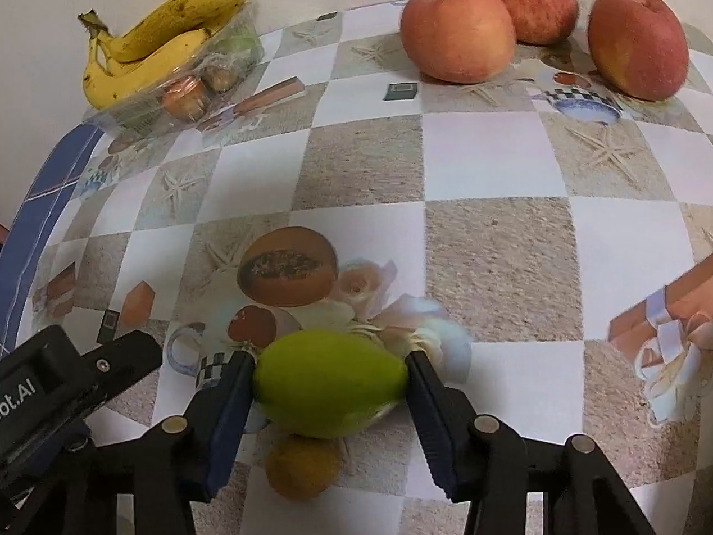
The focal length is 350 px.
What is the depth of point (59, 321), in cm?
22.1
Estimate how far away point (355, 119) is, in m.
0.187
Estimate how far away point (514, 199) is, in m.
0.131
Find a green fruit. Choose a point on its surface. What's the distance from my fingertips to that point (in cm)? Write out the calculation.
Where the fingertips would meet: pixel (328, 365), depth ≈ 12.9 cm
Green fruit: pixel (319, 382), depth ≈ 10.2 cm
Ahead = object depth − fingertip depth = 10.2 − 12.9 = -2.7 cm
Right of the fingertips ≈ -0.3 cm
Down from the fingertips ≈ -0.2 cm
Distance = √(ahead² + right² + down²) = √((-2.7)² + (-0.3)² + (-0.2)²) = 2.7 cm
